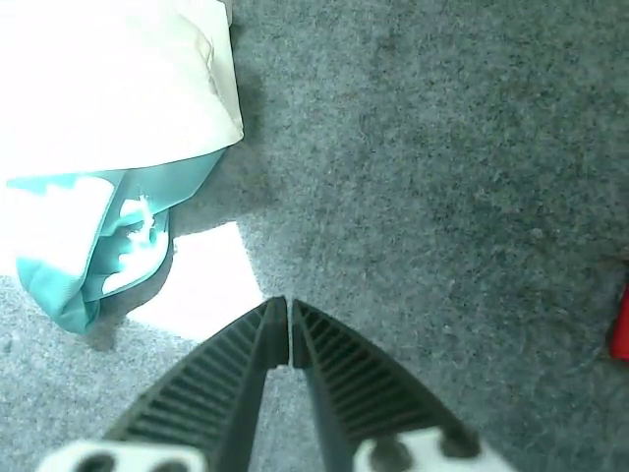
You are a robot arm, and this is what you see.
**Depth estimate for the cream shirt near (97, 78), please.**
approx. 8.5 in

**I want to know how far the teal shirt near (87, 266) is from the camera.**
approx. 10.1 in

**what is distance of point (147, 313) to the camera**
approx. 11.4 in

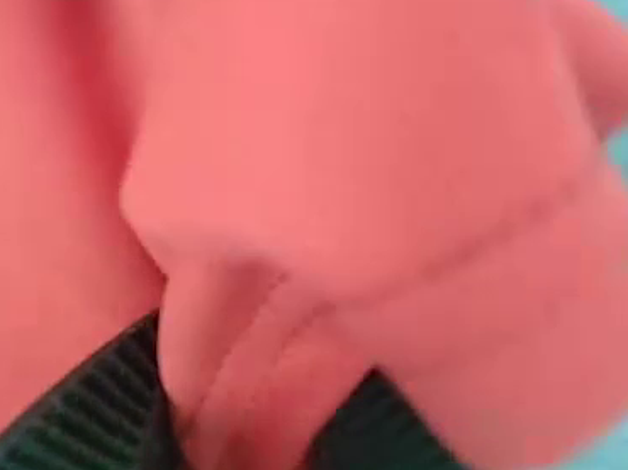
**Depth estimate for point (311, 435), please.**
approx. 4.1 in

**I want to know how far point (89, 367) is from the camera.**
approx. 4.2 in

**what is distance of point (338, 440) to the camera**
approx. 4.0 in

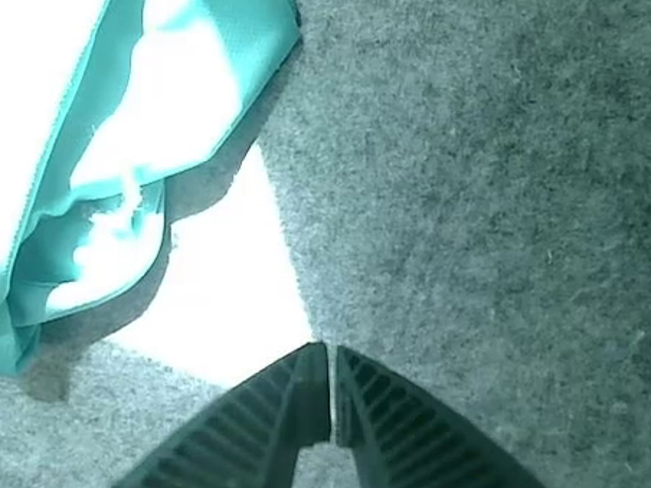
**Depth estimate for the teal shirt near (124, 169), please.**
approx. 8.7 in

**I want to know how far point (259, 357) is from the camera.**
approx. 9.8 in

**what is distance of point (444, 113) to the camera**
approx. 9.2 in

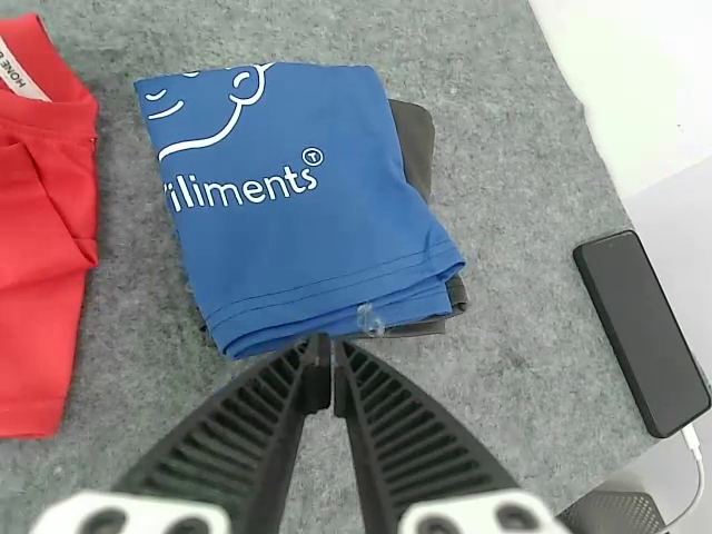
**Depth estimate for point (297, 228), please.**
approx. 10.8 in

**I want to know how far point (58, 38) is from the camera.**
approx. 11.3 in

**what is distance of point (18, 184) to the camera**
approx. 9.3 in

